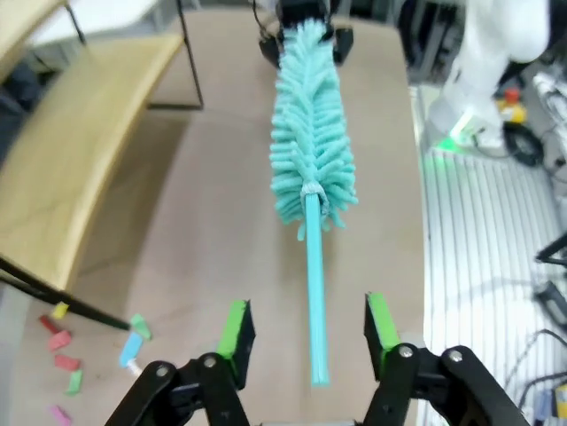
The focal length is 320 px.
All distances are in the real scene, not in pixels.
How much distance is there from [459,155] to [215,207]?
595 mm

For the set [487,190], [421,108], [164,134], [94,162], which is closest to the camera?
[94,162]

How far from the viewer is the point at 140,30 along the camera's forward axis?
82.9cm

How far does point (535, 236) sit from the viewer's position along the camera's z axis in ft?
2.005

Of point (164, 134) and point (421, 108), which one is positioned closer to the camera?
point (164, 134)

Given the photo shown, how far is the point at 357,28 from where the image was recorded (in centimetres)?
70.9

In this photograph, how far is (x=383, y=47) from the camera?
0.673 meters

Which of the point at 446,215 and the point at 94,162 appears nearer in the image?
the point at 94,162

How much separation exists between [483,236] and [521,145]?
1.167 feet

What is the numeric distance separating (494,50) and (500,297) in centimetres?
51.8

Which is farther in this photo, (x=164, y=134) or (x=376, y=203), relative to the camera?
(x=164, y=134)

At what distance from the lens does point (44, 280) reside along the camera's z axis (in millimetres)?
248

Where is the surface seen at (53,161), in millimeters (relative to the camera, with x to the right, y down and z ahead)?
(-280, -68, 309)

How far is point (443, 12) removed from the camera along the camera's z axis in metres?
1.415

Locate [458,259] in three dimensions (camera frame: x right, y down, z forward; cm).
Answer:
(34.6, 8.3, 58.9)

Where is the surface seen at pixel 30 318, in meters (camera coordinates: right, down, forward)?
(-0.409, 0.158, 0.377)

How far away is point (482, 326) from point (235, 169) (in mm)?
543

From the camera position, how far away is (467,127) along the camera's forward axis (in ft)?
2.217

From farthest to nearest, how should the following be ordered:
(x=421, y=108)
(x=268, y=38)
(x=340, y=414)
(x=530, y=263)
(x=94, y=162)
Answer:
1. (x=421, y=108)
2. (x=530, y=263)
3. (x=268, y=38)
4. (x=340, y=414)
5. (x=94, y=162)

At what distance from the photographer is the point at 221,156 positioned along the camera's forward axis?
0.512 metres

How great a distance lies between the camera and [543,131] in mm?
709

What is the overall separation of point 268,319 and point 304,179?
22.1 cm

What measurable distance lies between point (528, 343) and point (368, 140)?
532 mm
